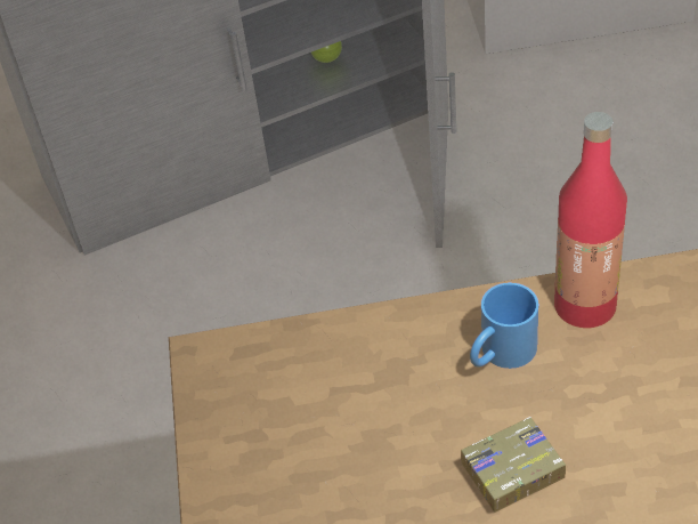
Prompt: Compared with the mug located at [508, 338], is pixel [70, 406] closer to the camera? Answer yes or no.
Response: no

Prompt: Camera distance of the bottle located at [590, 232]? Use cm. Leave out the unit.
Response: 147

Prompt: depth from camera for the box located at [512, 464]
Use cm. Leave out the unit.
Response: 145

Prompt: Let me know the depth of pixel [610, 316]. Use cm. Leave out the unit.
Response: 160

Prompt: What distance separates pixel [558, 291] from the box located at [512, 464]? Use cm. Leave out the unit.
Response: 24

Prompt: Report the depth value at pixel [591, 185]. Use cm. Leave out the unit.
Response: 144

Prompt: I want the one farther from the camera, pixel [558, 291] or pixel [690, 184].
Response: pixel [690, 184]

Prompt: Checking: how far is pixel [104, 349] from my camera right now? Use cm. Leave out the unit.
Response: 257

